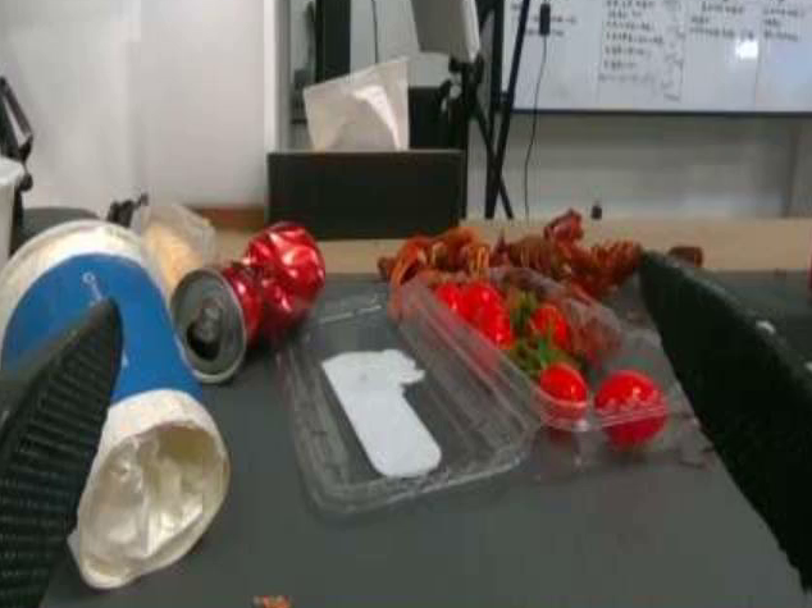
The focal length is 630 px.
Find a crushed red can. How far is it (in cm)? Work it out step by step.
Pixel: (242, 302)
Endpoints: (229, 263), (274, 339)
Apparent size = √((274 - 229)² + (339 - 263)²) = 88 px
Actual size ≈ 5.6 cm
Distance from the camera = focal length × actual size / apparent size = 630 × 5.6 / 88 = 40.1 cm
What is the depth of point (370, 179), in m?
0.719
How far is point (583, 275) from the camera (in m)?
0.521
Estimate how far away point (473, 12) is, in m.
1.272
